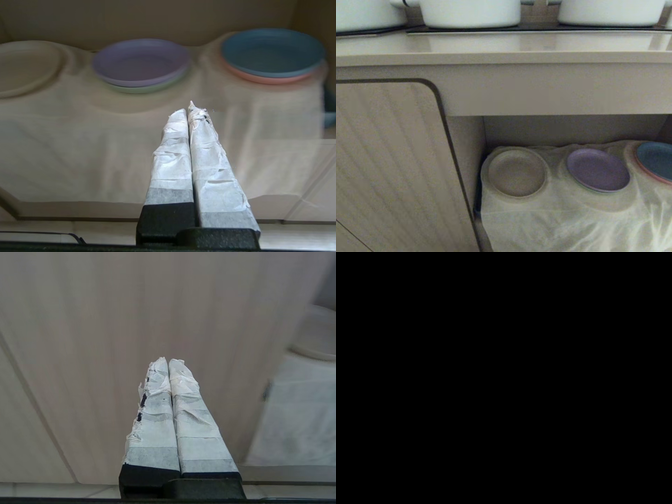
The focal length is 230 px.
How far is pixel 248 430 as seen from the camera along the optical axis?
0.488 metres

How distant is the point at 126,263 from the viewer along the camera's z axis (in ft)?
0.768

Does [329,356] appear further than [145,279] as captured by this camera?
Yes

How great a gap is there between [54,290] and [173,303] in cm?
13.5

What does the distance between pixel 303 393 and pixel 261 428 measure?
10.9 cm

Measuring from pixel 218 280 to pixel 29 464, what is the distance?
0.583 m

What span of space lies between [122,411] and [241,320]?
0.244 meters

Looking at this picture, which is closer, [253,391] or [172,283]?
[172,283]

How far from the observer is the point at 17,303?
25.2cm

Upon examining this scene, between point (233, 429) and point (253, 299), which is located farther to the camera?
point (233, 429)

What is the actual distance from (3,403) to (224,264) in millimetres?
396

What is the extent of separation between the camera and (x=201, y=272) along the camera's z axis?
0.247 metres

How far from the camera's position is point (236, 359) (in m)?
0.336

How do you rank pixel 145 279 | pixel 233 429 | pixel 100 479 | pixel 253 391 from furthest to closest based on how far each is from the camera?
pixel 100 479 > pixel 233 429 > pixel 253 391 > pixel 145 279

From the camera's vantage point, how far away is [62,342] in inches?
11.59

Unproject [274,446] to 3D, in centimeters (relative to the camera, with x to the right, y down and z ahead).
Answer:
(24.0, 15.4, 53.4)

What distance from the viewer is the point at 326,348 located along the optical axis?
18.42 inches

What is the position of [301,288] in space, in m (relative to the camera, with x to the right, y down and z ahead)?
(0.149, -0.100, 0.268)

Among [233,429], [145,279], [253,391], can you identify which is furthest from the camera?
[233,429]

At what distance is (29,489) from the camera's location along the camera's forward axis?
2.179ft

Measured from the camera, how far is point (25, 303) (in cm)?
25.2

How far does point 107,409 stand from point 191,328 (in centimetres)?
20.9

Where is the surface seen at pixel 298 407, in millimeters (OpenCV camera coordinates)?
(249, 56, 454)
